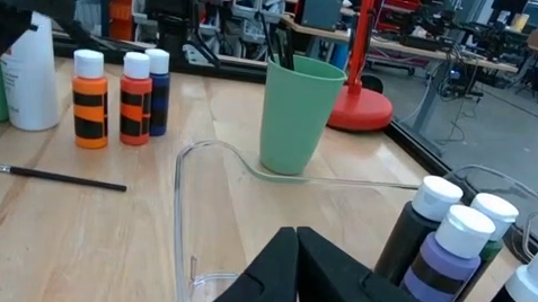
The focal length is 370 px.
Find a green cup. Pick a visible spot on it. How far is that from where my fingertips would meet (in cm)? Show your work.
Where the fingertips would meet: pixel (295, 241), depth ≈ 10.9 cm
Green cup: pixel (299, 114), depth ≈ 38.6 cm
Forward = object depth − fingertip depth = 38.6 − 10.9 = 27.7 cm
Right of the fingertips ≈ 3.2 cm
Down from the fingertips ≈ -8.7 cm
Total distance = √(forward² + right² + down²) = √(27.7² + 3.2² + (-8.7)²) = 29.2 cm
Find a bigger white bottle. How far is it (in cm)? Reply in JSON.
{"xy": [35, 77], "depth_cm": 36.5}
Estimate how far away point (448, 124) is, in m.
3.423
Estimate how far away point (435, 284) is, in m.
0.227
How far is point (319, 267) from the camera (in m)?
0.078
